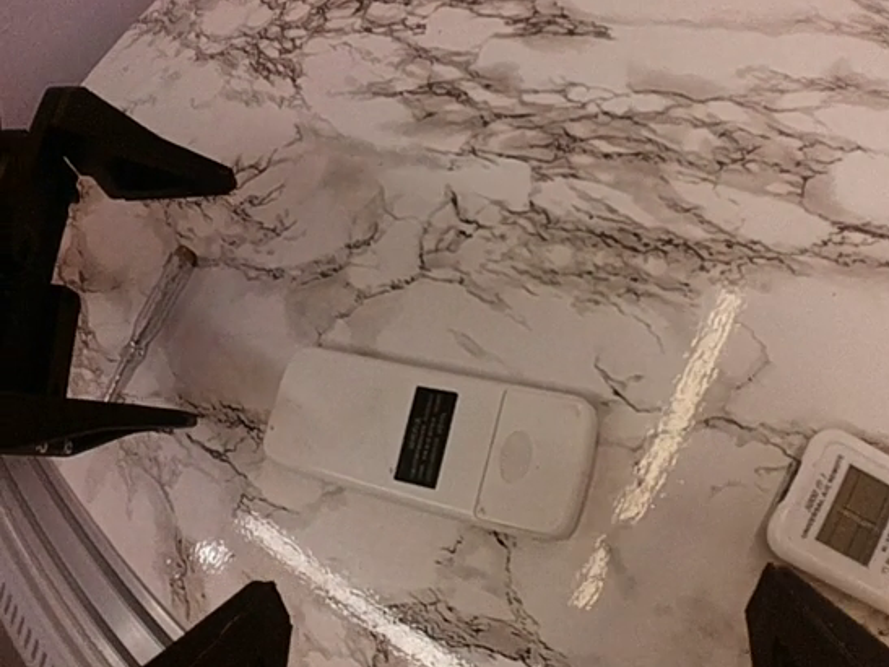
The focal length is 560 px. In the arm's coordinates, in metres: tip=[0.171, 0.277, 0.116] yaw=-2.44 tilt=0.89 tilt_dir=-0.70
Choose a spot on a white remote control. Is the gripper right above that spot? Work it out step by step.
White remote control: pixel (857, 521)
Spot straight below the gripper: (573, 584)
Gap right in the image ~ 0.100 m
Gap up in the image ~ 0.013 m
Image right, in the arm's axes = (cos(yaw), sin(yaw)) = (cos(-2.44), sin(-2.44)) = (-0.764, -0.645)
Image up, in the arm's axes = (-sin(yaw), cos(yaw)) = (0.645, -0.764)
Move = gap right * image right + gap up * image up = 0.100 * (-0.764, -0.645) + 0.013 * (0.645, -0.764) = (-0.068, -0.074) m
Target = tip + move = (0.171, 0.277) + (-0.068, -0.074) = (0.103, 0.203) m
Length of the move = sqrt((-0.068)**2 + (-0.074)**2) = 0.100 m
Lined up (within 0.02 m)? 0.100 >= 0.02, so no
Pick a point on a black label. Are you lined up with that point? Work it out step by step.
Black label: pixel (424, 444)
Spot straight below the gripper: (573, 584)
Gap right in the image ~ -0.052 m
Gap up in the image ~ 0.052 m
Image right, in the arm's axes = (cos(yaw), sin(yaw)) = (cos(-2.44), sin(-2.44)) = (-0.764, -0.645)
Image up, in the arm's axes = (-sin(yaw), cos(yaw)) = (0.645, -0.764)
Move = gap right * image right + gap up * image up = -0.052 * (-0.764, -0.645) + 0.052 * (0.645, -0.764) = (0.073, -0.006) m
Target = tip + move = (0.171, 0.277) + (0.073, -0.006) = (0.244, 0.271) m
Length of the move = sqrt(0.073**2 + (-0.006)**2) = 0.073 m
Lined up (within 0.02 m)? 0.073 >= 0.02, so no
